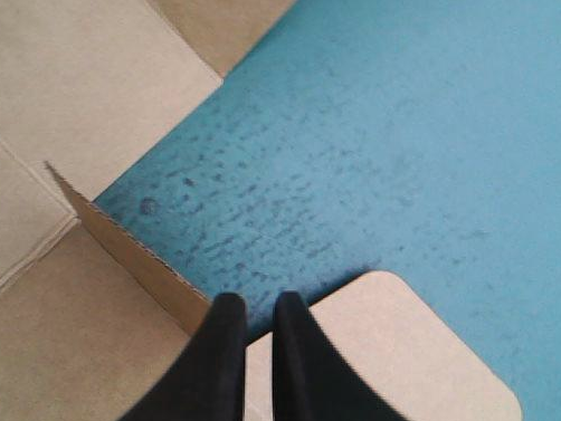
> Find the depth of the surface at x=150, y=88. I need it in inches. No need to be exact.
11 in from the camera.
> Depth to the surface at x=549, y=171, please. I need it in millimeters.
I'd say 332 mm.
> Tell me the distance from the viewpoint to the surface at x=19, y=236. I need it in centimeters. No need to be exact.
About 26 cm from the camera.
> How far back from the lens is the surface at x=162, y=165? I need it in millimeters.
Close to 283 mm.
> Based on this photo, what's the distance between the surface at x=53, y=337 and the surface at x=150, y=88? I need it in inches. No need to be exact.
Roughly 5 in in a straight line.
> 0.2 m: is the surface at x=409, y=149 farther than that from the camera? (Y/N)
Y
